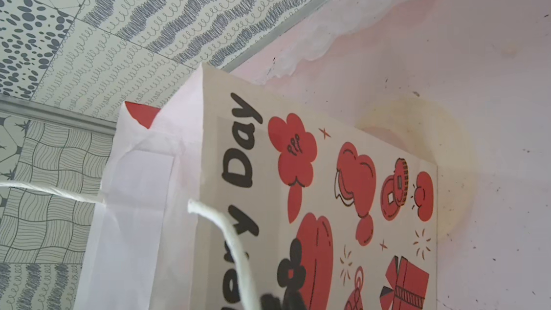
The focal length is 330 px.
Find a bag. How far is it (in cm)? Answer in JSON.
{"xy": [325, 198], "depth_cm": 19.8}
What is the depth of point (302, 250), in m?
0.178
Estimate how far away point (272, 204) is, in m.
0.165
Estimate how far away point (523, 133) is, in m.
0.277
